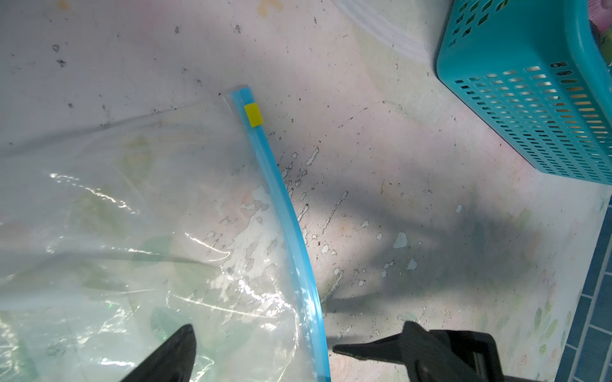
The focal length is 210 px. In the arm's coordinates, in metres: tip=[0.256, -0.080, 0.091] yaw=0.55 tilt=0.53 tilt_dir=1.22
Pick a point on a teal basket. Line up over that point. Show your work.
Teal basket: at (521, 65)
Going straight down, the gripper lands at: (251, 263)
Error right in the image ≈ 0.186 m
Error up in the image ≈ 0.138 m
Image right, in the arm's axes = (cos(yaw), sin(yaw)) = (cos(0.55), sin(0.55)) = (0.853, 0.523)
Image up, in the arm's axes = (-sin(yaw), cos(yaw)) = (-0.523, 0.853)
Move = error right · image right + error up · image up = 0.186 · (0.853, 0.523) + 0.138 · (-0.523, 0.853) = (0.086, 0.215) m
New position = tip + move = (0.256, -0.080) + (0.086, 0.215) = (0.342, 0.135) m
Distance to move = √(0.086² + 0.215²) = 0.232 m
Lined up before the move (within 0.02 m)? 0.232 ≥ 0.02, so no
